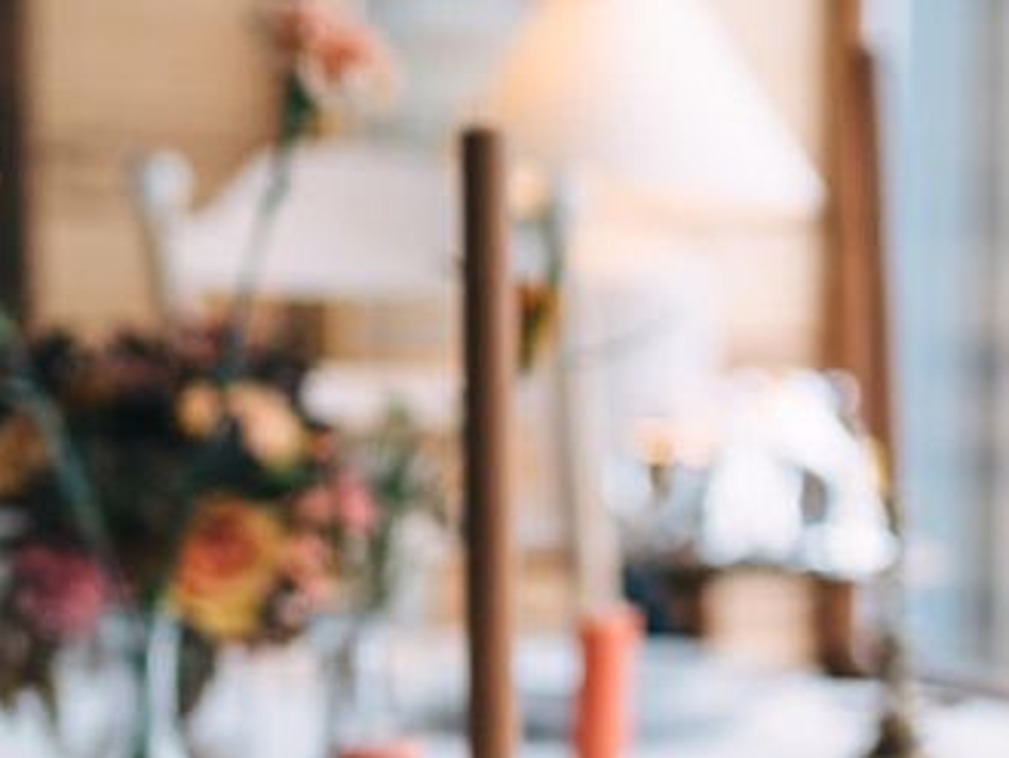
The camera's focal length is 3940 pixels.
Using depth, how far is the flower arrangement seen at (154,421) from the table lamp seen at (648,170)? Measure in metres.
Roughly 1.12 meters
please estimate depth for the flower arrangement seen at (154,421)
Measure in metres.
Roughly 1.74 meters
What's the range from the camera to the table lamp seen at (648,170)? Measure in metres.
Roughly 2.81 meters
